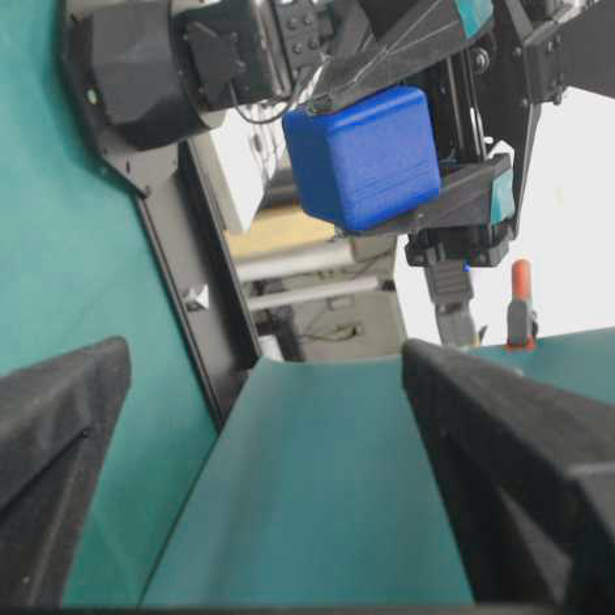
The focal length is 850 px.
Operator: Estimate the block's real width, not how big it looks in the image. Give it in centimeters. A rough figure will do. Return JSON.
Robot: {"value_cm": 5}
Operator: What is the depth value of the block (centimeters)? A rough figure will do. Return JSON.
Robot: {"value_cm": 29}
